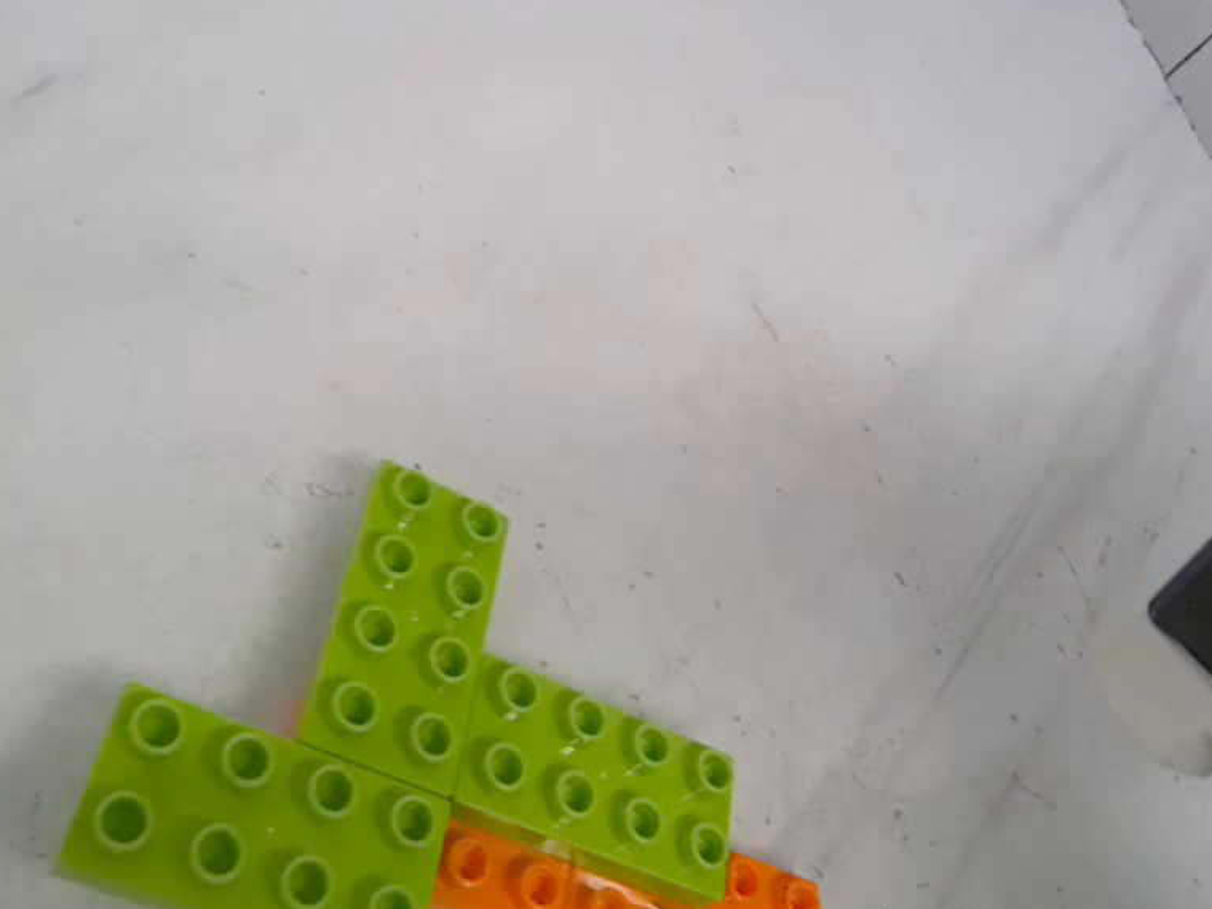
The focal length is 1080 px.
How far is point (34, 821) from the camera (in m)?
0.189
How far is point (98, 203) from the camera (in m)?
0.244
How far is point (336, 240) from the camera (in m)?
0.271
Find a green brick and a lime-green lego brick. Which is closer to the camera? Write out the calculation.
Green brick: pixel (588, 780), depth ≈ 21.6 cm
Lime-green lego brick: pixel (225, 828), depth ≈ 17.9 cm
Comparison: 17.9 < 21.6
Closer: lime-green lego brick
